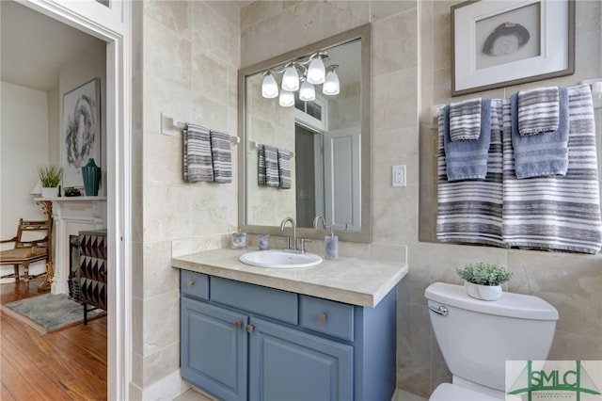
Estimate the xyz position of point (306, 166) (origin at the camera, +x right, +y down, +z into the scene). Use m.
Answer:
(0.03, -0.22, 1.90)

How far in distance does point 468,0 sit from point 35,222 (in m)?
5.32

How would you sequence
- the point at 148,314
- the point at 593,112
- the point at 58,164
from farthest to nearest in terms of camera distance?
the point at 58,164, the point at 148,314, the point at 593,112

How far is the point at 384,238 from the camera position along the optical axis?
1617 mm

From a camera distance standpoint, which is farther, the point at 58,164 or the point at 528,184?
the point at 58,164

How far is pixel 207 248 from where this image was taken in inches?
75.9

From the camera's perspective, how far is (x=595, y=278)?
46.9 inches

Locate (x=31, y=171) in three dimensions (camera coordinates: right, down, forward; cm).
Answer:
(-377, -40, 409)

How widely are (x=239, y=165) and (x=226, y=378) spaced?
4.47 feet

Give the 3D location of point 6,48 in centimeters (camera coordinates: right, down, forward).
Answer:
(-297, -153, 295)

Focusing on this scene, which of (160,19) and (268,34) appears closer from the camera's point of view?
(160,19)

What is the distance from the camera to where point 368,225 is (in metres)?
1.65

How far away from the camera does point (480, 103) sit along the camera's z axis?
135 centimetres

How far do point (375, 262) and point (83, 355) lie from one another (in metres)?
2.24

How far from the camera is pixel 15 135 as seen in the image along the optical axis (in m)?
3.97

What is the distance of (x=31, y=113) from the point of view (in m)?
4.11

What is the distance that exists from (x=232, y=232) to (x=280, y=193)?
0.46 metres

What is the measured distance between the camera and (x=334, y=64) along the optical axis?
5.93 ft

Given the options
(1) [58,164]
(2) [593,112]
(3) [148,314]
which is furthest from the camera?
(1) [58,164]

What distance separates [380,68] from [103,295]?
2568mm

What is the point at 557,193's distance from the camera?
1230 mm

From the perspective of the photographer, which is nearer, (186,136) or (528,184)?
(528,184)

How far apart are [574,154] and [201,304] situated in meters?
1.89
